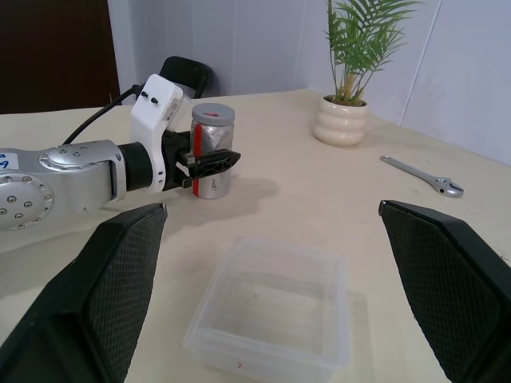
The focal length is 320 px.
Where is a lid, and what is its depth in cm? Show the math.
Location: (217, 115)
Opposite edges: (192, 114), (234, 114)
Apparent span = 234 - 192 = 42 px
Real span ~ 4.6 cm
Distance = focal length * real span / apparent span = 320 * 4.6 / 42 = 35.0 cm
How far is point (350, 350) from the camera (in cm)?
22.0
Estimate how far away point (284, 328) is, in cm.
23.2
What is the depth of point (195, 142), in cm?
34.1
